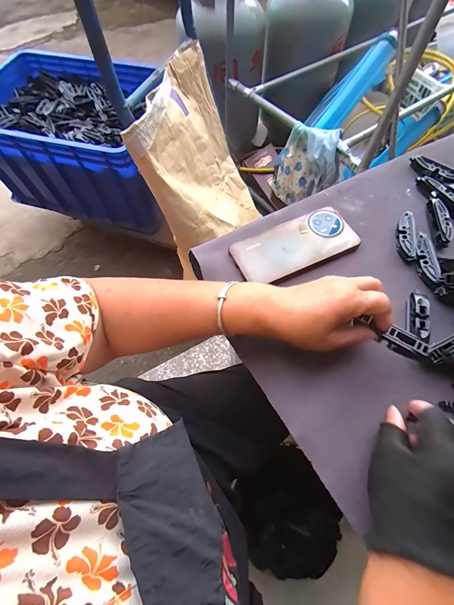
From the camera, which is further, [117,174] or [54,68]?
[54,68]

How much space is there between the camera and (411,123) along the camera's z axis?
0.96m

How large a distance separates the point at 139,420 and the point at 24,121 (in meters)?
1.06

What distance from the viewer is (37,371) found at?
205mm

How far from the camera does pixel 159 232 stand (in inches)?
38.65

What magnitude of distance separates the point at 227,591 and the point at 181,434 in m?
0.12

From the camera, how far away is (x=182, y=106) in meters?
0.69

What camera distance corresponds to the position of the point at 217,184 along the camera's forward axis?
845 mm

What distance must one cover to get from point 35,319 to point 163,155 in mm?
490

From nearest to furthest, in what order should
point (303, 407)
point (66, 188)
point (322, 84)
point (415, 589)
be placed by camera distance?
point (415, 589)
point (303, 407)
point (66, 188)
point (322, 84)

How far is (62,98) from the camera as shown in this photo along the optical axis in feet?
3.05

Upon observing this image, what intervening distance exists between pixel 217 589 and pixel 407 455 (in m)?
0.17

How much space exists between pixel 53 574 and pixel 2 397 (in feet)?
0.32

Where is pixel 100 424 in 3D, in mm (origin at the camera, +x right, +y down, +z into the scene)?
(-96, 92, 219)

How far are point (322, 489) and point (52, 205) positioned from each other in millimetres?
1209

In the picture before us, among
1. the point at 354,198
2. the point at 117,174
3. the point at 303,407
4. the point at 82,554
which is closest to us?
the point at 82,554

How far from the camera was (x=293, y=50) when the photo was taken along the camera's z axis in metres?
1.07

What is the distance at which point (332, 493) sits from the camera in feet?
0.89

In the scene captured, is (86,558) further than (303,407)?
No

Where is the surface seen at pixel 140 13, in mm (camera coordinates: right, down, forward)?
(-580, -1929, 1941)

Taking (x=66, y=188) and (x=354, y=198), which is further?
(x=66, y=188)

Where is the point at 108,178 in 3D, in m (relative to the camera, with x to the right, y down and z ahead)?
(-0.341, -0.356, 0.834)

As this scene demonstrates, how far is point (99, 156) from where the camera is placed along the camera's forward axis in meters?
0.76
